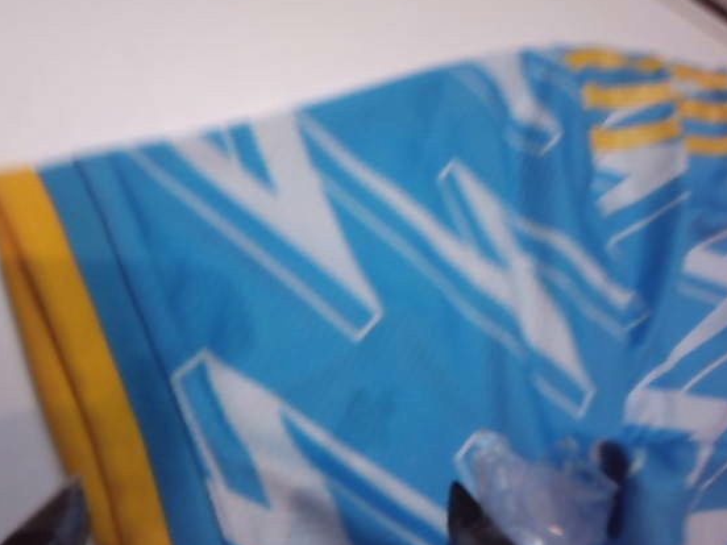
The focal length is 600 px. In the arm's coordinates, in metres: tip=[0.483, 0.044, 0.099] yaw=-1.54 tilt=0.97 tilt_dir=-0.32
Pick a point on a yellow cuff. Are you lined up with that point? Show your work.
Yellow cuff: at (77, 385)
Spot straight below the gripper: (171, 503)
Offset right in the picture ≈ -0.025 m
Offset up in the picture ≈ 0.025 m
Picture right, in the arm's axes = (cos(yaw), sin(yaw)) = (cos(-1.54), sin(-1.54)) = (0.031, -1.000)
Picture up, in the arm's axes = (-sin(yaw), cos(yaw)) = (1.000, 0.031)
Move = offset right · picture right + offset up · picture up = -0.025 · (0.031, -1.000) + 0.025 · (1.000, 0.031) = (0.024, 0.026) m
Target = tip + move = (0.483, 0.044) + (0.024, 0.026) = (0.507, 0.070) m
Distance to move = √(0.024² + 0.026²) = 0.035 m
Lined up (within 0.02 m)? 0.035 ≥ 0.02, so no
